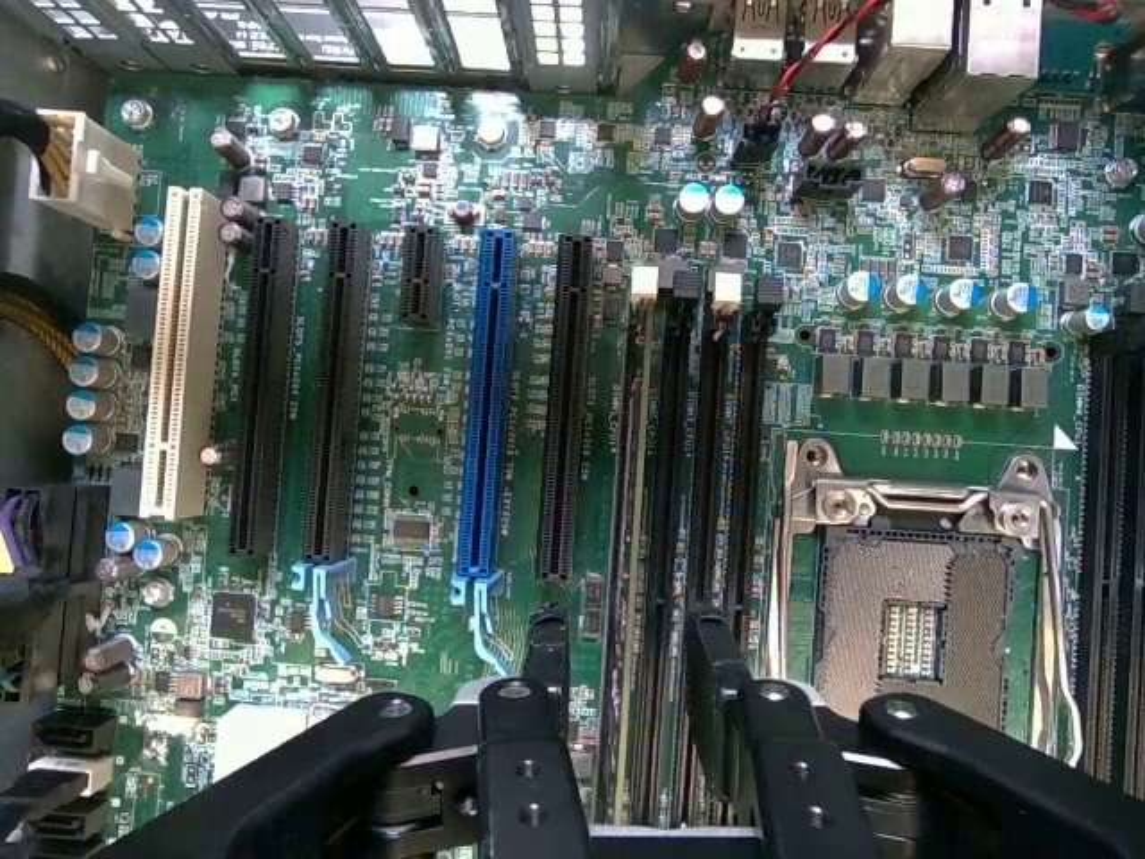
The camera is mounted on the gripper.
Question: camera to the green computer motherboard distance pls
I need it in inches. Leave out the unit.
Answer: 7.2

